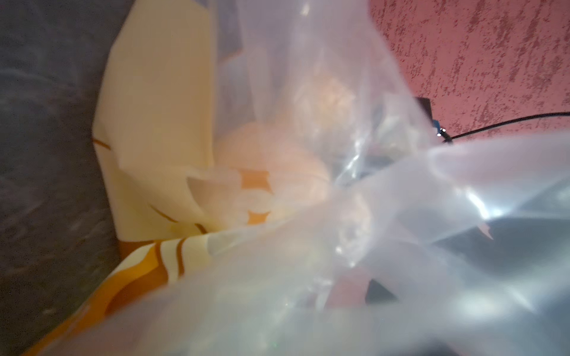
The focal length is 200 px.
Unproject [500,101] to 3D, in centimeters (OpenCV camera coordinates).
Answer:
(40.7, -13.2, 37.3)

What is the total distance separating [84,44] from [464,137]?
0.552 metres

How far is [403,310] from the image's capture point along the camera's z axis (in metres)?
0.088

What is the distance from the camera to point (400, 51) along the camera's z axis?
1.378ft

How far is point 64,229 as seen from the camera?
0.067 m

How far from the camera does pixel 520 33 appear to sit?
0.346 metres

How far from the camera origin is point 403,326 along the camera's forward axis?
0.068 meters

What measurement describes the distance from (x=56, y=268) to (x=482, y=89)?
0.583 m

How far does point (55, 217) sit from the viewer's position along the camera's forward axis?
65 millimetres

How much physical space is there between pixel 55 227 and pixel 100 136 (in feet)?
0.101

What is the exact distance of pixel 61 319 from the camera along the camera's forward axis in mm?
72

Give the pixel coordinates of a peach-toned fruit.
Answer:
[271, 172]

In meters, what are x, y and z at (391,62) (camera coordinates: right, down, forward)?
(0.227, -0.225, 0.419)

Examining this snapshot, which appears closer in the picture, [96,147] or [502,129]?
[96,147]

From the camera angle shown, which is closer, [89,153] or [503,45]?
[89,153]

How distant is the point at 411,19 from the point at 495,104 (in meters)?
0.222

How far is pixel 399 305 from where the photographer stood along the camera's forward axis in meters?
0.089
